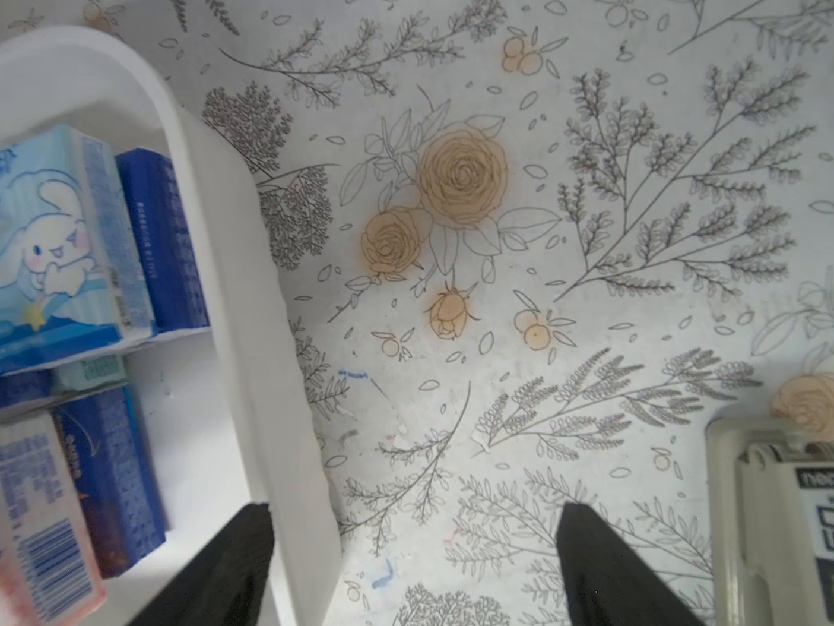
Q1. Judging by the camera image, is 'the gripper is not to the right of the light blue cartoon packet near 46,259' false or true? Format: JSON
A1. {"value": "false"}

Q2. Moving the light blue cartoon packet near 46,259 away from the photo's centre by pulling: which side is the puller on, right or left? Format: JSON
A2. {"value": "left"}

